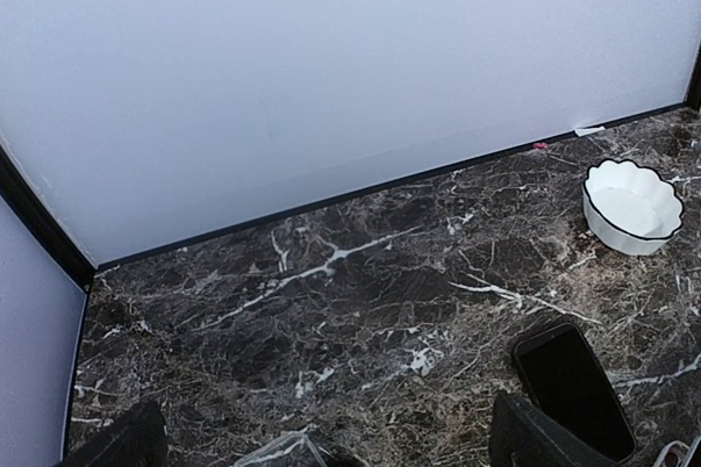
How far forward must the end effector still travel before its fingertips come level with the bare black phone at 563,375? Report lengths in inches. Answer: Approximately 5.8 in.
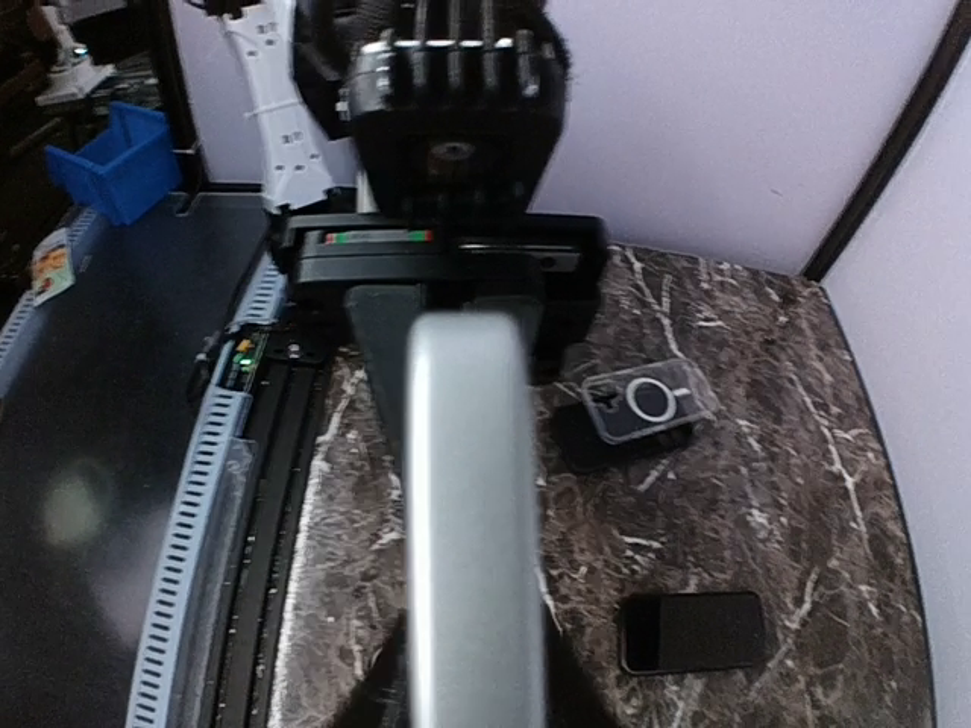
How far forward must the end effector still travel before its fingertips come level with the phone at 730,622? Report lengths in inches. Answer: Approximately 7.8 in.
